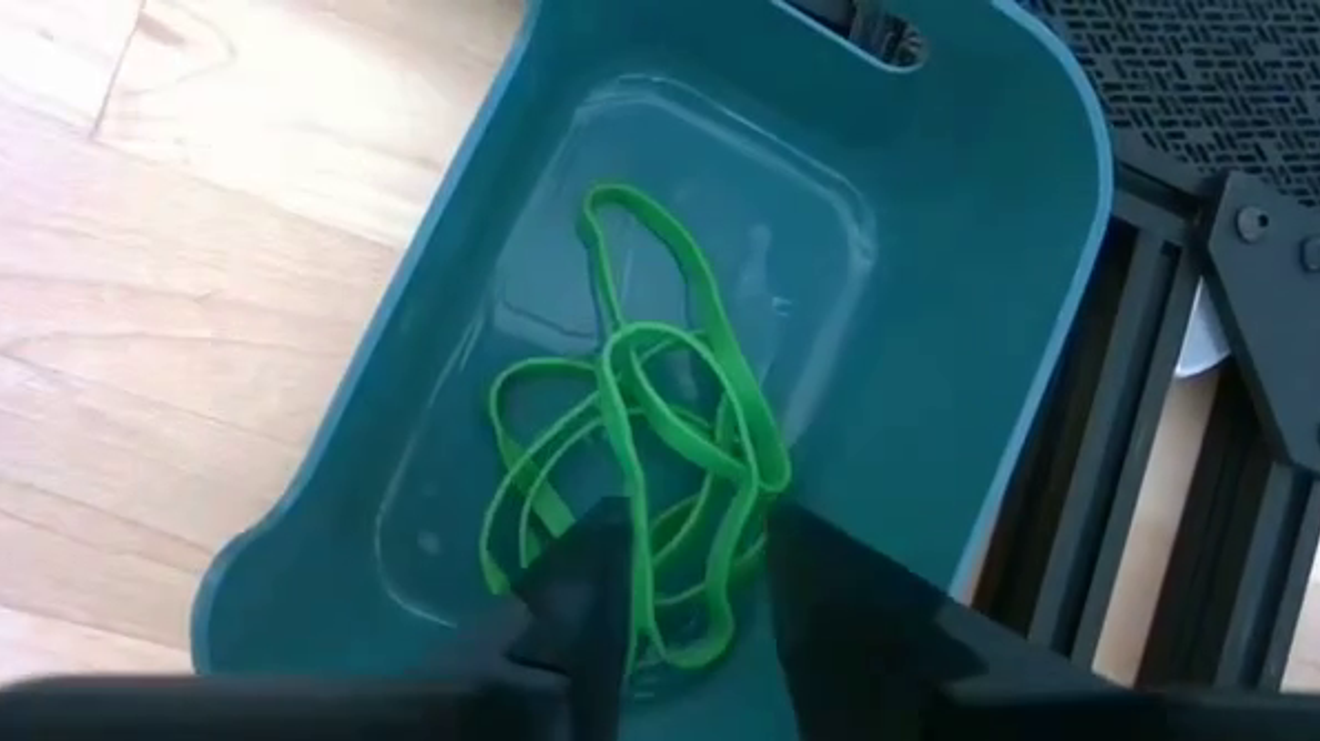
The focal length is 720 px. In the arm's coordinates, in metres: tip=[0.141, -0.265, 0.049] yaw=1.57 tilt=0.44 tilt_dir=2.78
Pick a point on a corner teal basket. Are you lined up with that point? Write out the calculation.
Corner teal basket: at (884, 189)
Where the gripper would land: (651, 497)
Error right in the picture ~ 0.052 m
Error up in the picture ~ 0.069 m
Picture right, in the arm's axes = (cos(yaw), sin(yaw)) = (cos(1.57), sin(1.57)) = (0.001, 1.000)
Picture up, in the arm's axes = (-sin(yaw), cos(yaw)) = (-1.000, 0.001)
Move = error right * picture right + error up * picture up = 0.052 * (0.001, 1.000) + 0.069 * (-1.000, 0.001) = (-0.069, 0.052) m
Target = tip + move = (0.141, -0.265) + (-0.069, 0.052) = (0.072, -0.213) m
Distance to move = sqrt((-0.069)**2 + 0.052**2) = 0.086 m
Lined up (within 0.02 m)? 0.086 >= 0.02, so no
